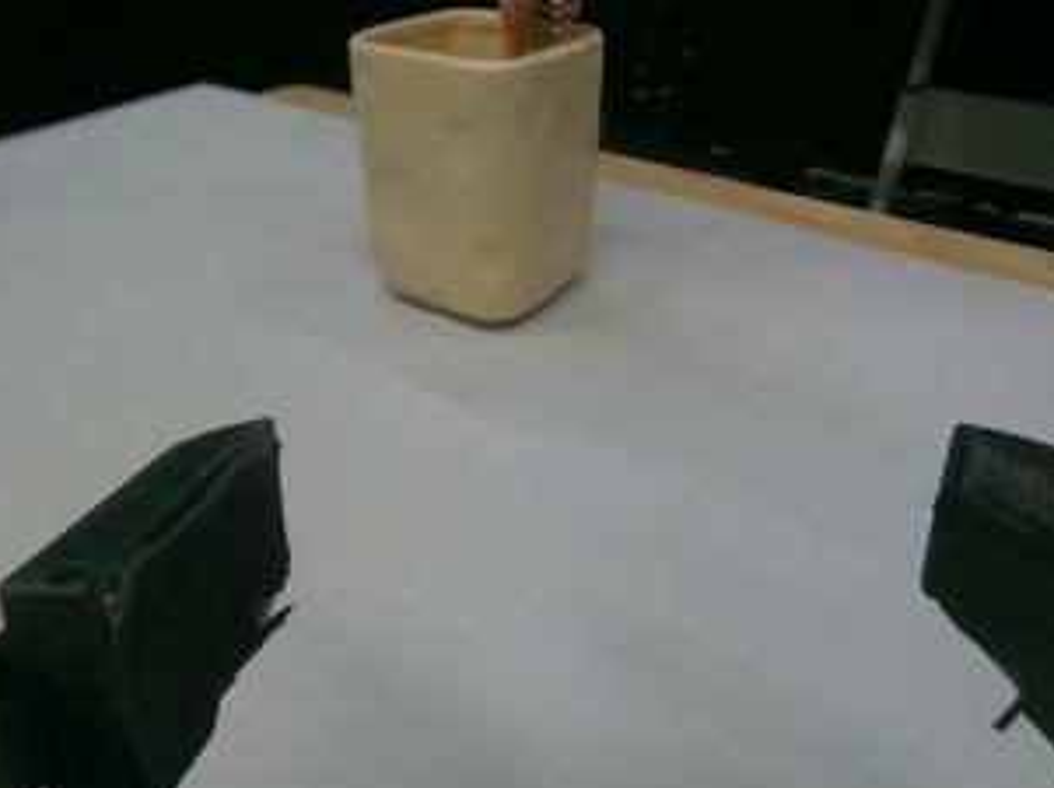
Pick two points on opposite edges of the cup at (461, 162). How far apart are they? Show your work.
True span ≈ 9.8 cm
Edge pixels: (362, 162), (597, 162)
Apparent span = 597 - 362 = 235 px
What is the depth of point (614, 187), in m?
0.464
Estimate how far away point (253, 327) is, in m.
0.337
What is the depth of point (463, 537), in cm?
23.9
